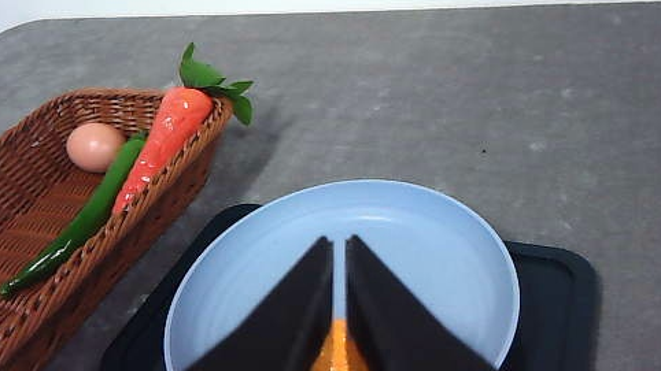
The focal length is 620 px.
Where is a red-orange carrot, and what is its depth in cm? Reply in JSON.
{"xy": [165, 129], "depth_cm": 47.6}
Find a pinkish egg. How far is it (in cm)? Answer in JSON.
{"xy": [95, 147], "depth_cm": 52.3}
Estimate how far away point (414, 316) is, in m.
0.087
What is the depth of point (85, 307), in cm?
40.0
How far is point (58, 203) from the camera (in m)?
0.518
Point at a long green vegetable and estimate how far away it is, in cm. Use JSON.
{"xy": [78, 225], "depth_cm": 44.2}
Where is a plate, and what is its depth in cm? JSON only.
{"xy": [436, 253], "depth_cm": 38.2}
